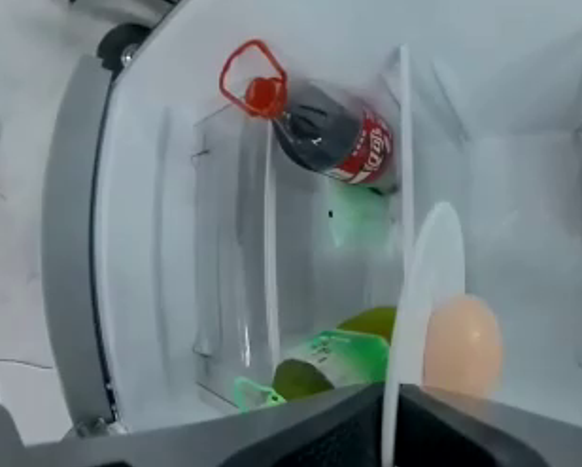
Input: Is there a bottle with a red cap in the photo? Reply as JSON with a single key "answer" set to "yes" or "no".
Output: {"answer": "yes"}
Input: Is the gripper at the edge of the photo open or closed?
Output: The gripper looks closed on a thin white object.
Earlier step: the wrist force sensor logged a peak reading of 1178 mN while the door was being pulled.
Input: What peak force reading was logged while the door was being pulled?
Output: The peak force reading was 1178 mN.
Input: the depth at the egg seen at 462,345 (inches)? Say it as you would aloud.
Output: four inches
Input: which is nearer, the spot at 567,225 or the spot at 174,23
Output: the spot at 174,23
Input: If I drew a straight line from the spot at 567,225 to the spot at 539,218, how long would it be (inches)? Say it as you would aloud.
Output: two inches
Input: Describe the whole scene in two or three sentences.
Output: The camera looks into what appears to be an open white refrigerator with clear storage bins along its door. A dark soda bottle with a red cap and handle is in a bin, and a green bottle with a green handle lies further down. A thin white object and a smooth, peach-coloured, egg-shaped object are near the gripper at the bottom of the photo.
